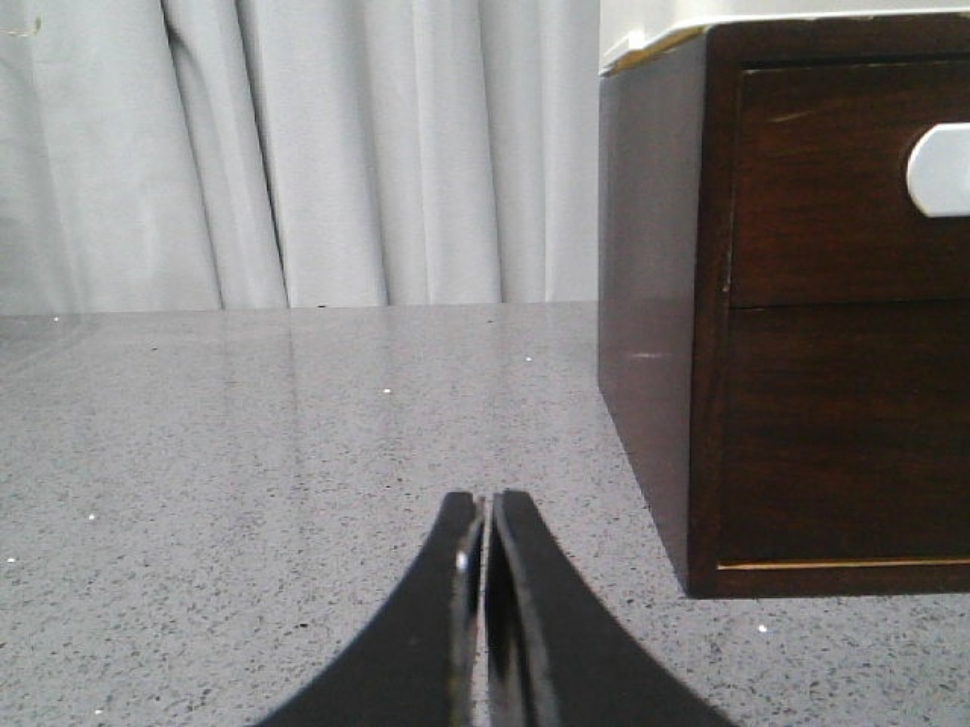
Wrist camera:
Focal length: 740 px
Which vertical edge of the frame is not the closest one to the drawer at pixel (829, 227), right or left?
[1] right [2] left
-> 2
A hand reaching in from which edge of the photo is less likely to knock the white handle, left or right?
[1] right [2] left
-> 2
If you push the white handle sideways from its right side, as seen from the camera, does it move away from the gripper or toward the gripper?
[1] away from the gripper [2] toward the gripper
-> 2
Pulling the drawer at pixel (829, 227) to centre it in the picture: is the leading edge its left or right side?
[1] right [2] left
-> 2
